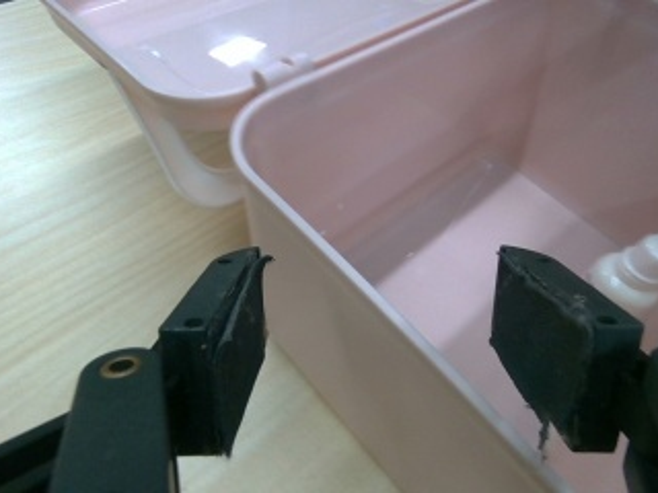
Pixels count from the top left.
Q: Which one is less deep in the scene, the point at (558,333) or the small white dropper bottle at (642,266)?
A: point at (558,333)
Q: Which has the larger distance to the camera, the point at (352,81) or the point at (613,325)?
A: point at (352,81)
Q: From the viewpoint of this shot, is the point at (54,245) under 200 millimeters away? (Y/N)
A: N
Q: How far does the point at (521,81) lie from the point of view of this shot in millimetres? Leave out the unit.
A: 256
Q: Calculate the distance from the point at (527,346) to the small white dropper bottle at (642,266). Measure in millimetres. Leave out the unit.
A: 168
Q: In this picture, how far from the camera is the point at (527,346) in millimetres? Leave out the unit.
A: 86
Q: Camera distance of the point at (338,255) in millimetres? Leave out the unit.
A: 116
